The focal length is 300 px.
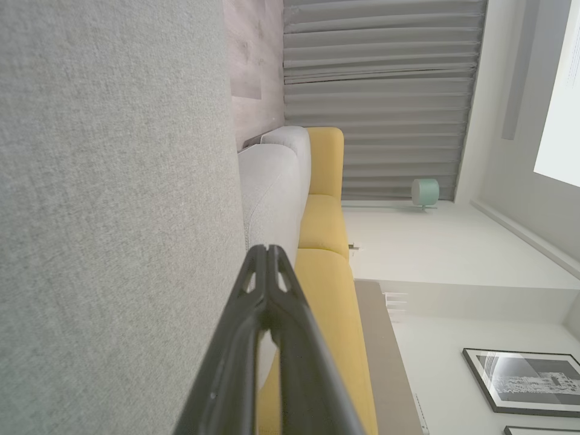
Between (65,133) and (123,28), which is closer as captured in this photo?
(65,133)

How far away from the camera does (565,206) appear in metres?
2.360

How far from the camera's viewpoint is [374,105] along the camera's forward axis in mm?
3337

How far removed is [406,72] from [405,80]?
81 millimetres

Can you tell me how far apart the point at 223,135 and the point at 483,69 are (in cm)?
370.9

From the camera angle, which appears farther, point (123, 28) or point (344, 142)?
point (344, 142)

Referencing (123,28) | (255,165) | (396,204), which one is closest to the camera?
(123,28)

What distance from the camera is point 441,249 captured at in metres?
2.454

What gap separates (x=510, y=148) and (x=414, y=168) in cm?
88.6

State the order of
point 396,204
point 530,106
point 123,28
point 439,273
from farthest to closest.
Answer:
point 396,204 > point 530,106 > point 439,273 > point 123,28

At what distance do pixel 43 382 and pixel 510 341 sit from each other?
2.351 meters

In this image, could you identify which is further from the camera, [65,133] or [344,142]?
[344,142]

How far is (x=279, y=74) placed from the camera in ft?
9.868

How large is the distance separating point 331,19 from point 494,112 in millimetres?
1948

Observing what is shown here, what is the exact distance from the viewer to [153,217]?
187 mm

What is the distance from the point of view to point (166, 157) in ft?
0.665

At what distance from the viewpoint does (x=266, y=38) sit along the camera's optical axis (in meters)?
2.313

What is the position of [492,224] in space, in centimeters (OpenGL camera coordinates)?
(194.6, -6.9, -296.7)

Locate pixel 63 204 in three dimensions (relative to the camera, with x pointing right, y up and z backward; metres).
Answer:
(-0.101, 0.006, -0.122)

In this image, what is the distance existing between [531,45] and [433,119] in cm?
98.1

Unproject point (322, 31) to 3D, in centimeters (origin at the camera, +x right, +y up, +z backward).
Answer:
(33.8, 194.1, -315.5)

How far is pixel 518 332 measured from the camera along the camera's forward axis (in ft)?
6.261

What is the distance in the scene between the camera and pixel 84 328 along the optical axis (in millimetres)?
132
